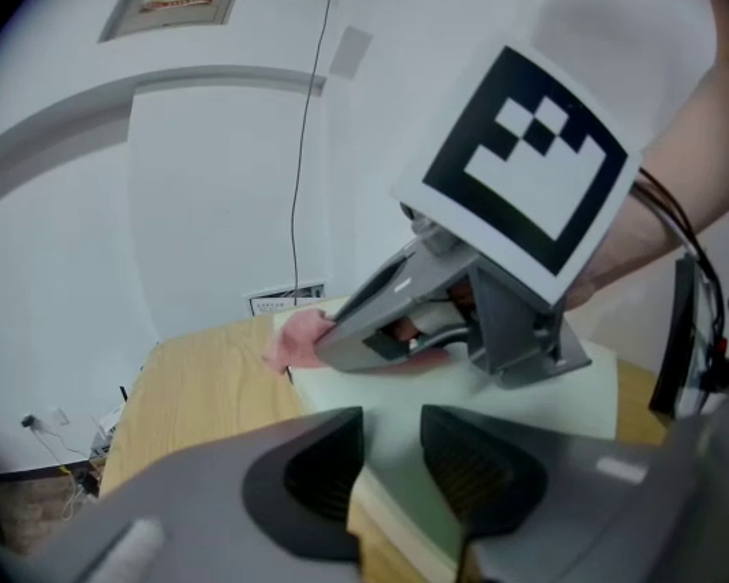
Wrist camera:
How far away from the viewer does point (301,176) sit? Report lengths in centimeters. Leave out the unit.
67.9
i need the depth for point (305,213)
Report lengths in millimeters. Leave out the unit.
723
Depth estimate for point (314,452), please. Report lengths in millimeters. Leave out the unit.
48
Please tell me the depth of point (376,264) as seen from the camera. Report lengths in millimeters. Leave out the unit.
710
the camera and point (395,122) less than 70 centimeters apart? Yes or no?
yes
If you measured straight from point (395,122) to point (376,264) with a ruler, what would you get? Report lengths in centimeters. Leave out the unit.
44.4
